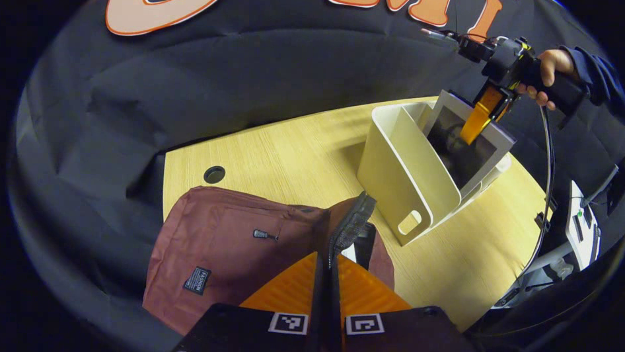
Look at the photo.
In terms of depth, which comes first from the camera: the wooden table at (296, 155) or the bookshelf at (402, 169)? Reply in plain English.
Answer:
It's the bookshelf.
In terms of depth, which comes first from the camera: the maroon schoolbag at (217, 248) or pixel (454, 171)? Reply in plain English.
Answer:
It's the maroon schoolbag at (217, 248).
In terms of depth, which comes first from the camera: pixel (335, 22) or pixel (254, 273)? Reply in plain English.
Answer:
It's pixel (254, 273).
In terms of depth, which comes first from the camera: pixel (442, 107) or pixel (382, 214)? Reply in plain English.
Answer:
It's pixel (442, 107).
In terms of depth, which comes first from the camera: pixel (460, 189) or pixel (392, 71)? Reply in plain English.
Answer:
It's pixel (460, 189).
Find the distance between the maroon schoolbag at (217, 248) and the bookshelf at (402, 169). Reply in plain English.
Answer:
0.332 m or so.
